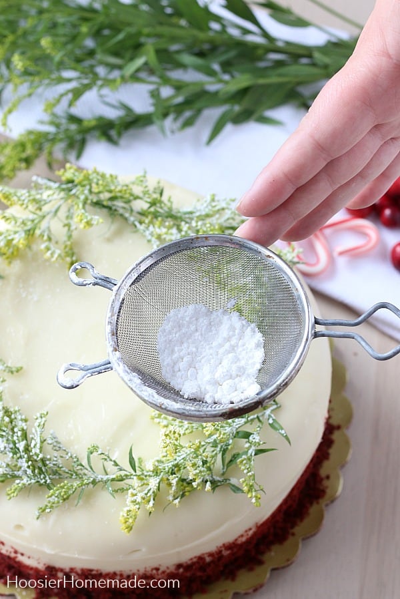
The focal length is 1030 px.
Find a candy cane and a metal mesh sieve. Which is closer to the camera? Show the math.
Candy cane: pixel (355, 227), depth ~ 67.3 cm
Metal mesh sieve: pixel (215, 293), depth ~ 53.1 cm
Compare the depths: 53.1 < 67.3
Answer: metal mesh sieve
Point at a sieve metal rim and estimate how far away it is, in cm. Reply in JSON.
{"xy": [195, 405], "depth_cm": 48.0}
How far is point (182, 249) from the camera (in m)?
0.519
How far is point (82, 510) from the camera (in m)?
0.506
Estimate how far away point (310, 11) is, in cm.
81.0
